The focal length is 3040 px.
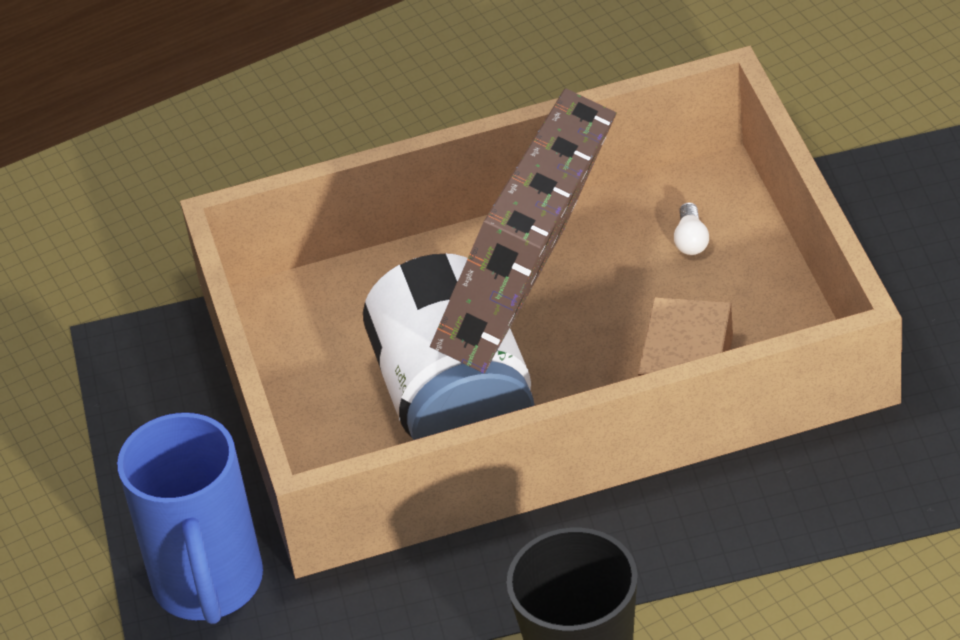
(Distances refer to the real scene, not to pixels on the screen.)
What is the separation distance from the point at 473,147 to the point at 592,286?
0.117 m

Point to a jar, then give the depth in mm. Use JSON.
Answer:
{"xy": [426, 372], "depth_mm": 1784}

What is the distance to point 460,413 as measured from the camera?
1.789 m

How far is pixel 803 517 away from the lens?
1.780 m

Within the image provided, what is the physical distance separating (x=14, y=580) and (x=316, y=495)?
0.203 m

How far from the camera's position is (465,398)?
1.781m

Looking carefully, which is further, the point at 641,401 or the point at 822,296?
the point at 822,296

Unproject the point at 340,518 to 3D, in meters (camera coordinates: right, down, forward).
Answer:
(-0.081, 0.115, 1.761)

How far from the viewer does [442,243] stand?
196.3 cm

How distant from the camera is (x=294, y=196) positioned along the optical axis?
1.918m

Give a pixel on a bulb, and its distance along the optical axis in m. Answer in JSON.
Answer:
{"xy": [690, 231], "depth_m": 1.918}

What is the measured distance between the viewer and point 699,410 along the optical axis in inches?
70.30

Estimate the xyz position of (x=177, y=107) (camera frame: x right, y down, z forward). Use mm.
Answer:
(-208, -146, 2086)

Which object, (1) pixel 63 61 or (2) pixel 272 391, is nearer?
(2) pixel 272 391

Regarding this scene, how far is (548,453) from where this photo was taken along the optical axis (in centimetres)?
177.4

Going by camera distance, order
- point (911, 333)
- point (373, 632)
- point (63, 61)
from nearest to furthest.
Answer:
point (373, 632) < point (911, 333) < point (63, 61)

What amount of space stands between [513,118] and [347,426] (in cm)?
23.0

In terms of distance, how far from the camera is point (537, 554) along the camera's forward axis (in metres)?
1.659

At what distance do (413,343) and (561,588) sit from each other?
19.7 centimetres
